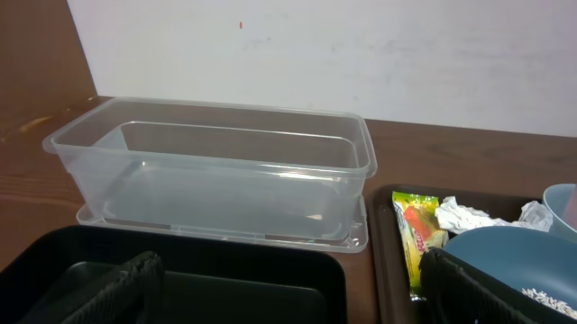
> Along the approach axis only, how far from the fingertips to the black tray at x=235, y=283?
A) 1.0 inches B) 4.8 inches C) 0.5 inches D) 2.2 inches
B
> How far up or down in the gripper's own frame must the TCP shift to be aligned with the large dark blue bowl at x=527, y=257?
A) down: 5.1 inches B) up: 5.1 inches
A
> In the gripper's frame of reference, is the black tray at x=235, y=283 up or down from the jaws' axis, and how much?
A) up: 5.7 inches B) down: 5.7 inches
B
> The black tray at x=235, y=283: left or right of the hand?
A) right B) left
B
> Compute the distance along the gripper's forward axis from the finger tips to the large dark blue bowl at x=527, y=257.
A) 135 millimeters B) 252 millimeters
A
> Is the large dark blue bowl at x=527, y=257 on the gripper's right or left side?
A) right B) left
A
